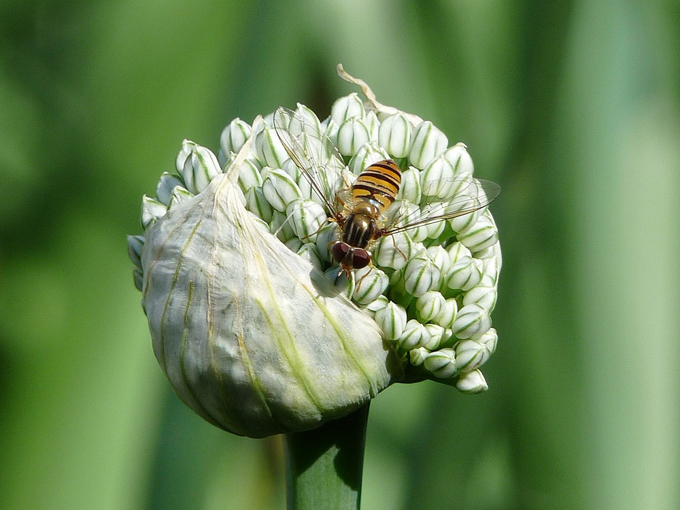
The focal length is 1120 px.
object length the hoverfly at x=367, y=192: 2 centimeters.
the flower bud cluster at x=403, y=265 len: 4 centimeters.
